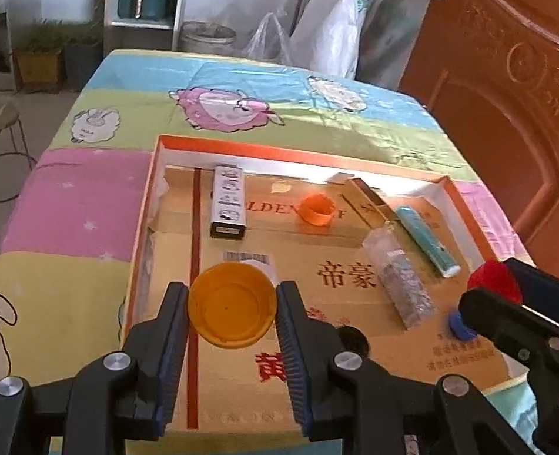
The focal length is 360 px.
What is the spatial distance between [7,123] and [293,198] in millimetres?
1021

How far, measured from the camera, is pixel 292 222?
29.1cm

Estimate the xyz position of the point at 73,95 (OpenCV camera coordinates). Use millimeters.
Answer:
(-983, -632, 1452)

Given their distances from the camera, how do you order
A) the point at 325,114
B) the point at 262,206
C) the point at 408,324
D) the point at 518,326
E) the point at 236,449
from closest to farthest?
the point at 518,326
the point at 236,449
the point at 408,324
the point at 262,206
the point at 325,114

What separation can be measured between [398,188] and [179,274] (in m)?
0.24

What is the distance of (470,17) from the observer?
709mm

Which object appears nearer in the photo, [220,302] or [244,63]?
[220,302]

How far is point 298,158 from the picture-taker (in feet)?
1.05

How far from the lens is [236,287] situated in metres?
0.12

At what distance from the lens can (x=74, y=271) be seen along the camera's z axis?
8.21 inches

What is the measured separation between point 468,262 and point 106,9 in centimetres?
162.5

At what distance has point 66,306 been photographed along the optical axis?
190 mm

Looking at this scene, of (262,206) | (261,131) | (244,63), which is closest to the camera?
(262,206)

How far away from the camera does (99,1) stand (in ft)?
4.31

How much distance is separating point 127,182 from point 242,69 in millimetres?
310

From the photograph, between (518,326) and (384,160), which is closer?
(518,326)

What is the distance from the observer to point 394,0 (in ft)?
4.33

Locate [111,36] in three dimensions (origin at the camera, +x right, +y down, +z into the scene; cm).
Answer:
(-74.4, -86.0, 133.8)

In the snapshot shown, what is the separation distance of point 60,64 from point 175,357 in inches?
70.28

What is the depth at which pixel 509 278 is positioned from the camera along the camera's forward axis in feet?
0.47

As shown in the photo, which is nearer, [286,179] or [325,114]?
[286,179]

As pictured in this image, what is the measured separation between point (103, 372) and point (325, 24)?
1.44 metres

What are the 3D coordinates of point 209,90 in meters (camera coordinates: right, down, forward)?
(-0.086, -0.172, 0.427)
